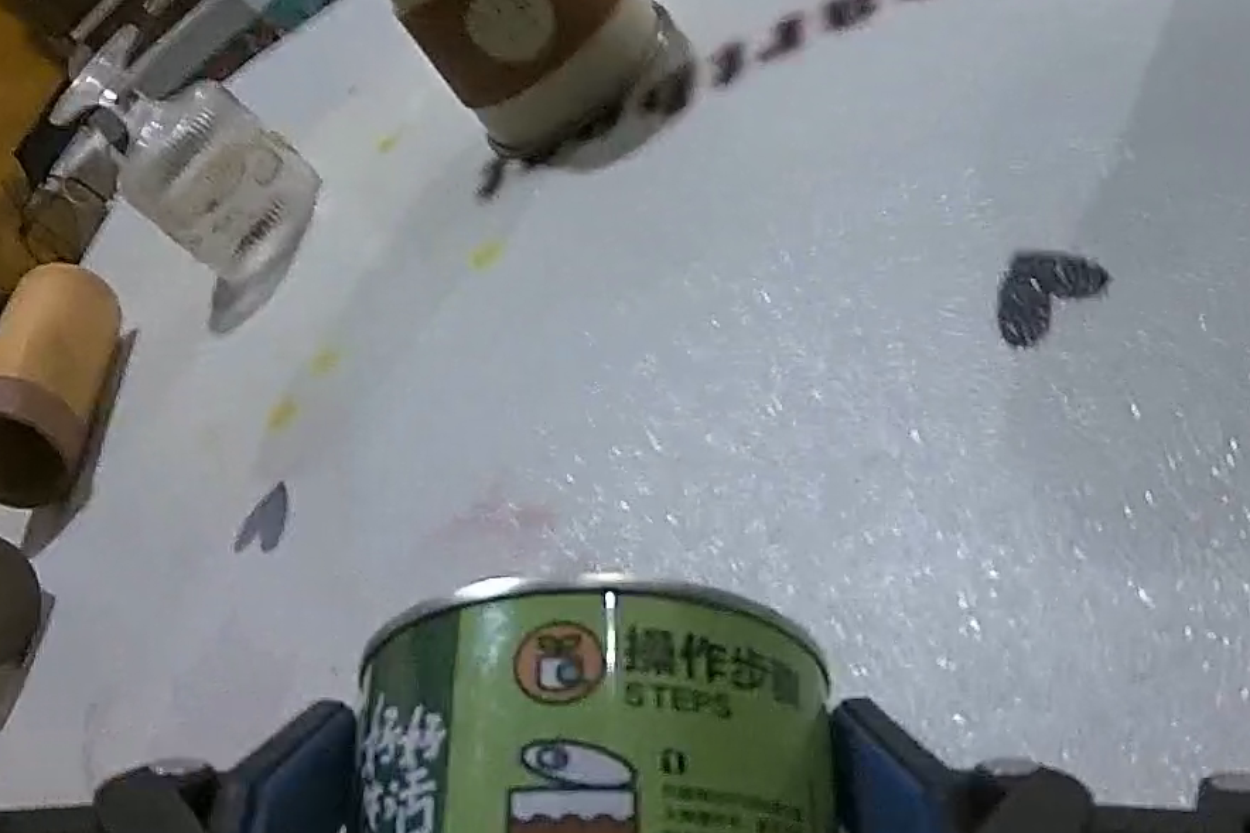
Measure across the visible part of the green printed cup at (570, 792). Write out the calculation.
Actual size ≈ 5.2 cm
Opposite edges: (357, 793), (831, 792)
Apparent size = sqrt((831 - 357)^2 + (793 - 792)^2) = 474 px
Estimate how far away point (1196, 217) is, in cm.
18.0
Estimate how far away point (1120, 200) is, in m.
0.194
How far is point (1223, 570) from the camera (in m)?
0.145
